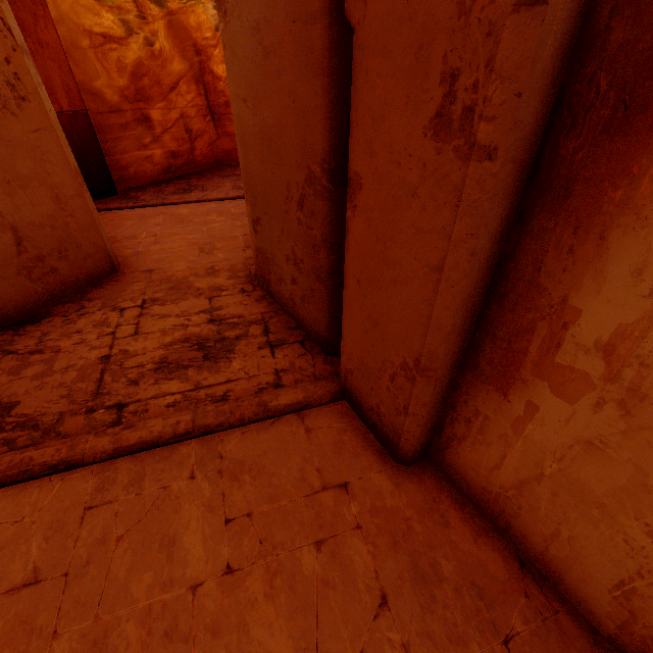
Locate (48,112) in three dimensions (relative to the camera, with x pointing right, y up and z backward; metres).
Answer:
(-3.45, 2.65, -4.05)

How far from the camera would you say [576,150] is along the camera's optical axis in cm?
128

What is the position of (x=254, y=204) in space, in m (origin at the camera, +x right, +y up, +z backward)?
(-0.91, 1.54, -4.11)

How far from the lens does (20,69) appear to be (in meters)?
3.72

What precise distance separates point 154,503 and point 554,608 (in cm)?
282

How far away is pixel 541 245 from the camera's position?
150cm

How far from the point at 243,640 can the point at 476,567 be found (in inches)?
60.8

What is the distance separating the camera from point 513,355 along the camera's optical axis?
1.81m

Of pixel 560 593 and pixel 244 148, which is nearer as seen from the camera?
pixel 560 593

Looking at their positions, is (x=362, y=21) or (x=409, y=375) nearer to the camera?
(x=362, y=21)

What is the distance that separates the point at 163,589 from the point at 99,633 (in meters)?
0.37

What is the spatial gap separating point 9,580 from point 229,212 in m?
7.02

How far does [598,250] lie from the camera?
4.35ft

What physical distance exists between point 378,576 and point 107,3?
11979 mm

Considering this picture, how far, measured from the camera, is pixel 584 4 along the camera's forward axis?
3.62ft

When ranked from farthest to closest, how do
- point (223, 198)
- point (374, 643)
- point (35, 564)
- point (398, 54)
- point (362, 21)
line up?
point (223, 198) → point (35, 564) → point (374, 643) → point (362, 21) → point (398, 54)

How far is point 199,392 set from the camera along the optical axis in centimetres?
339

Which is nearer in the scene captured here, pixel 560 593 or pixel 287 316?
pixel 560 593

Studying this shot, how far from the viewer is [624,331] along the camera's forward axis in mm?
1341

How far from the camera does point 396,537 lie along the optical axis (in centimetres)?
234

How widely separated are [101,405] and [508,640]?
147 inches

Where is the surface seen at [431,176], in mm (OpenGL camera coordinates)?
(493, 709, -1539)

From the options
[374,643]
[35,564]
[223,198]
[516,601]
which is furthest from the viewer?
[223,198]
